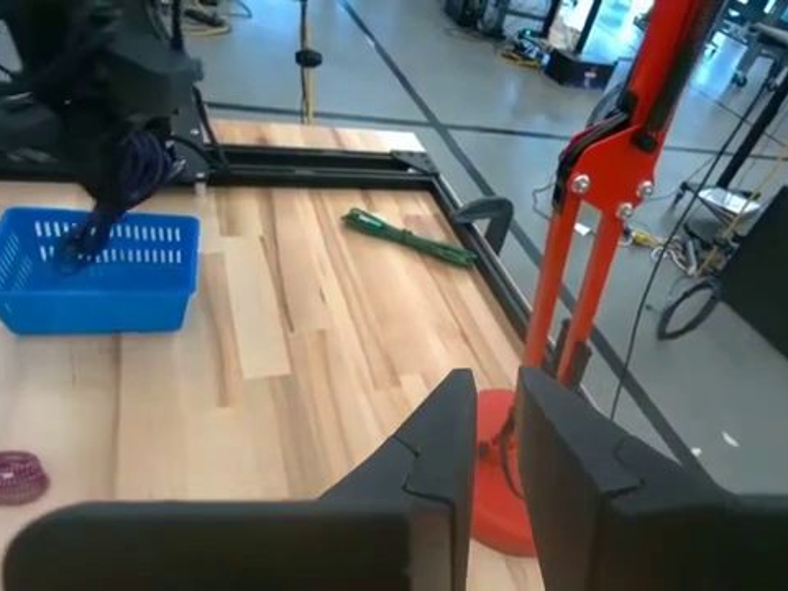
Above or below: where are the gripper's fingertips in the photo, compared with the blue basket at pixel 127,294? Below.
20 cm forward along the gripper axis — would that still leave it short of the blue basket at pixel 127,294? Yes.
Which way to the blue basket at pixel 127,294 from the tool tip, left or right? left
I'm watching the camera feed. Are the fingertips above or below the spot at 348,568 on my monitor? Above.
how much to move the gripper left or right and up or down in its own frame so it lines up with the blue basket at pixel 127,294 Left by 26.5 cm / down by 8.8 cm.
